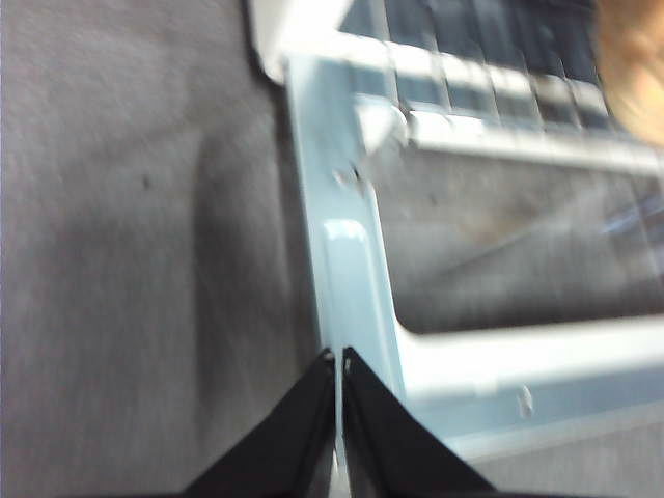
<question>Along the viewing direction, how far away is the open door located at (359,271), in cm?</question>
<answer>18.0</answer>
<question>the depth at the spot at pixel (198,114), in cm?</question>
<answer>22.3</answer>
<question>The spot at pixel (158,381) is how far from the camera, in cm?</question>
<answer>17.8</answer>
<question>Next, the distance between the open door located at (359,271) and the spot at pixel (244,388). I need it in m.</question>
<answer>0.067</answer>
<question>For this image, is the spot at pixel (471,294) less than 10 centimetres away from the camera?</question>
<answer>No.</answer>
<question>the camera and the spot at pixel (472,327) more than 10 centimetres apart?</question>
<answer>Yes.</answer>
